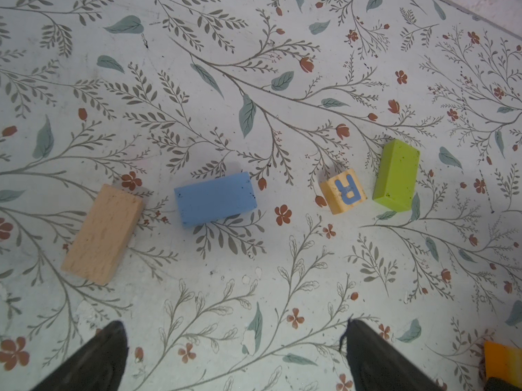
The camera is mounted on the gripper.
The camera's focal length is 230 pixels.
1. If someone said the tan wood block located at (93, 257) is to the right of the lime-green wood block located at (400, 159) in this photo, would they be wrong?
Yes
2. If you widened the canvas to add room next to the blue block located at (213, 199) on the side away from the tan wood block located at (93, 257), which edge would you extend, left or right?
Right
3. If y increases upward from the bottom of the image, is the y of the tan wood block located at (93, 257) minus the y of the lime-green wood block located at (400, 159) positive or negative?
Negative
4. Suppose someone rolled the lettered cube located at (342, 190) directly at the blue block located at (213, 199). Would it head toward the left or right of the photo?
Left
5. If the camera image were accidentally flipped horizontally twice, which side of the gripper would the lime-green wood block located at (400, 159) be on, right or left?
Right
